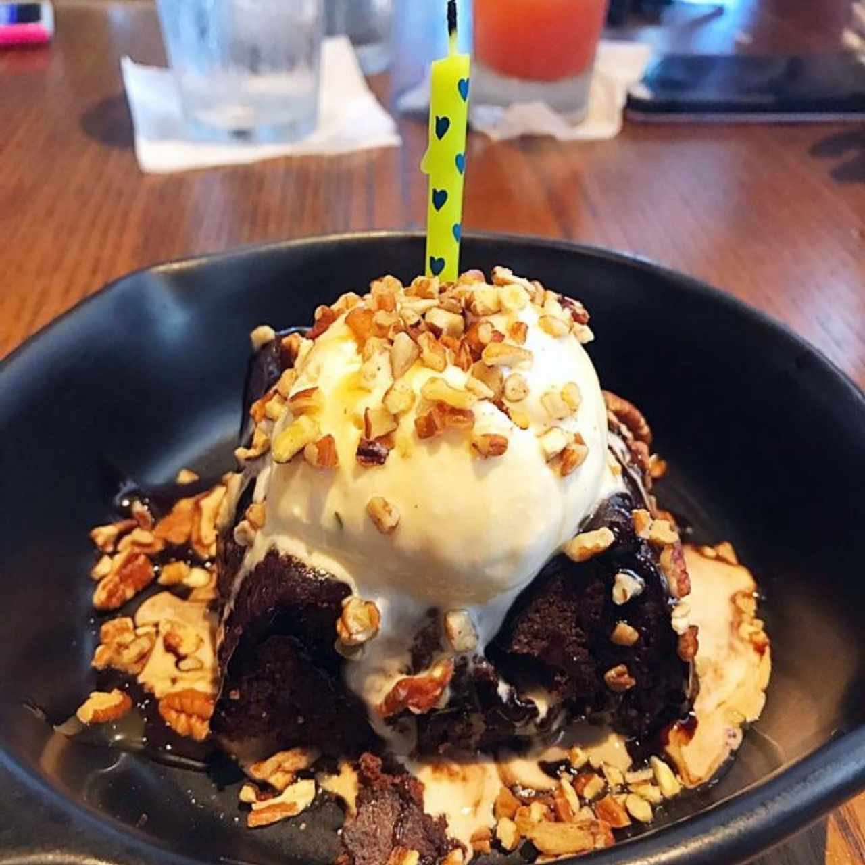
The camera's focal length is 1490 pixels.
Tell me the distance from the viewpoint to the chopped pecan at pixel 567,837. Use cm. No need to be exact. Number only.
30
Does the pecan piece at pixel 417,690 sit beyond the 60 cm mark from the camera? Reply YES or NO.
NO
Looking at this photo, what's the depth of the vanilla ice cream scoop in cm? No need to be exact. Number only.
29
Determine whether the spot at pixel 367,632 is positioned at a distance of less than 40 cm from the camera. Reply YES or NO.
YES
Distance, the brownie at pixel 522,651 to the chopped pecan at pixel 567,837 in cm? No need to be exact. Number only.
4
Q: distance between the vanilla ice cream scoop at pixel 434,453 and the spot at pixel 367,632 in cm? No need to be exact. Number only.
4
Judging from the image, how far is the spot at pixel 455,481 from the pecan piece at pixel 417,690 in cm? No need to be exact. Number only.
4
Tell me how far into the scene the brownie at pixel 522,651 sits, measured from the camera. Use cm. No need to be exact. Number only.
31
